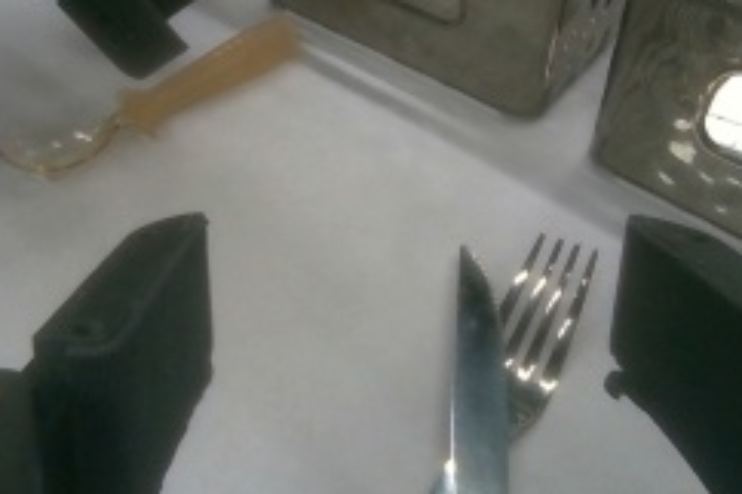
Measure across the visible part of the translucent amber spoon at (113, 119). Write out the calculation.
Physical size: about 12.8 cm
Endpoints: (11, 165), (296, 38)
Size in pixels = sqrt((296 - 11)^2 + (165 - 38)^2) = 312 px
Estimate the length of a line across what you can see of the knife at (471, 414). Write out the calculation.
Physical size: about 1.5 cm
Endpoints: (452, 414), (507, 414)
Size in pixels = 507 - 452 = 55 px
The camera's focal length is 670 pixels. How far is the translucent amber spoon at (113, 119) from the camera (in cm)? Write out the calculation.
Depth = focal length * physical size / size in pixels = 670 * 12.8 / 312 = 27.5 cm
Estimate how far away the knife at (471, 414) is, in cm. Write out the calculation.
Depth = focal length * physical size / size in pixels = 670 * 1.5 / 55 = 18.3 cm
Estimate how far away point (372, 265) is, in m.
0.22
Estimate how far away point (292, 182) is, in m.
0.25
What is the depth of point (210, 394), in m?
0.20
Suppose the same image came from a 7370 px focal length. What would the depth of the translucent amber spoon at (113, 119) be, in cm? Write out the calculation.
Depth = focal length * physical size / size in pixels = 7370 * 12.8 / 312 = 302.4 cm
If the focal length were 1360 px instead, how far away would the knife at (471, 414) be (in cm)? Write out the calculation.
Depth = focal length * physical size / size in pixels = 1360 * 1.5 / 55 = 37.1 cm
